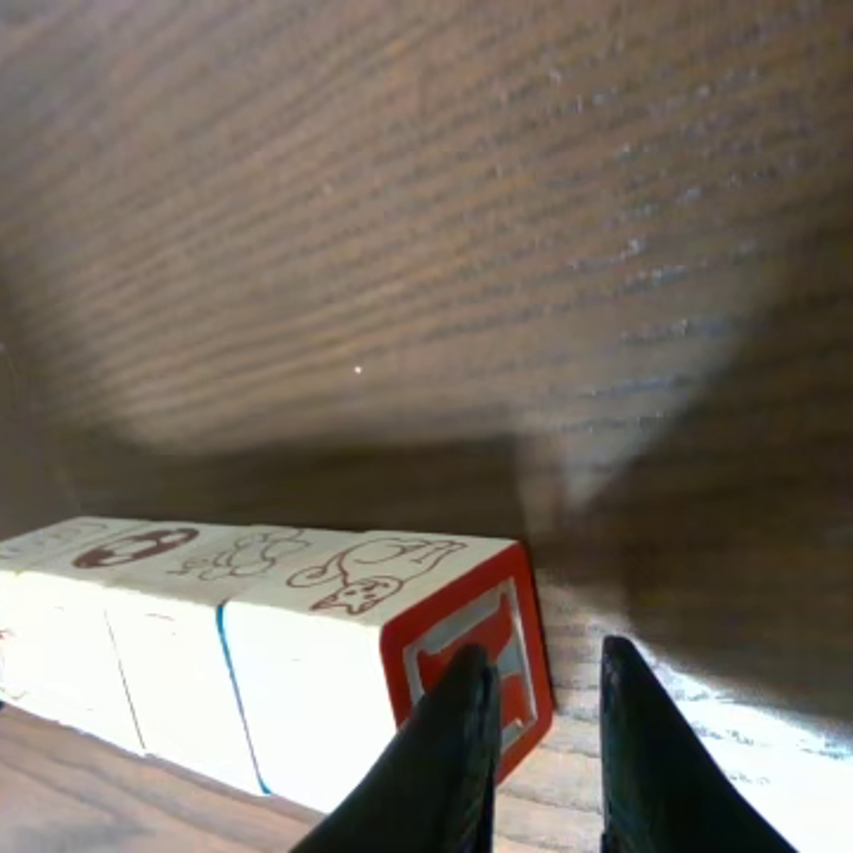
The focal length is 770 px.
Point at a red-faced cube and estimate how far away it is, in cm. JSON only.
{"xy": [349, 631], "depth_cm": 9.0}
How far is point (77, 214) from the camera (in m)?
0.152
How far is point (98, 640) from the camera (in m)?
0.122
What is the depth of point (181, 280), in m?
0.138
